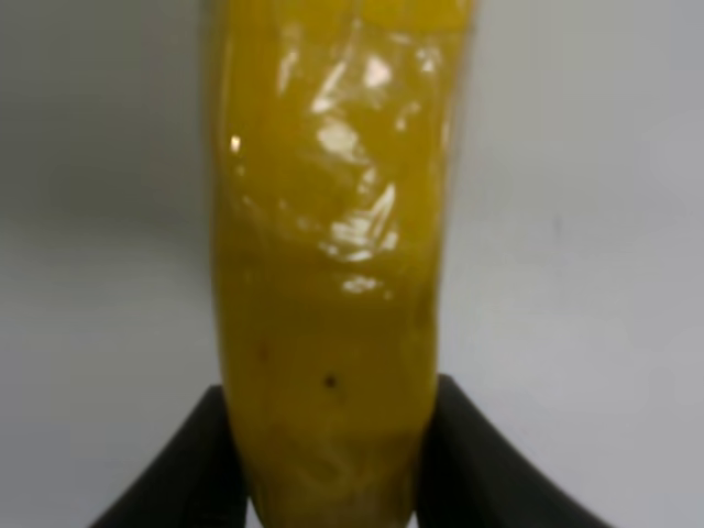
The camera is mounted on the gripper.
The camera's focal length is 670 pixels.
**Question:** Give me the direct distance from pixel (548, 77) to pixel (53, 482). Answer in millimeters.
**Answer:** About 177 mm, straight-line.

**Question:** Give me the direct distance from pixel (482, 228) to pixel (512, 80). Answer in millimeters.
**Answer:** About 40 mm, straight-line.

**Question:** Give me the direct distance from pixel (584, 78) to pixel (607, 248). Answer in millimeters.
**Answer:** About 48 mm, straight-line.

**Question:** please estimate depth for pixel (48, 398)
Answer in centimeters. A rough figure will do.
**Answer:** I'd estimate 19 cm.

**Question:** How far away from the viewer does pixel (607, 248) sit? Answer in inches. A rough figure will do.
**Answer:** Maybe 8 in.

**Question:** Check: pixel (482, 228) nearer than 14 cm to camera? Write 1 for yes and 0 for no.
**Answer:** 0

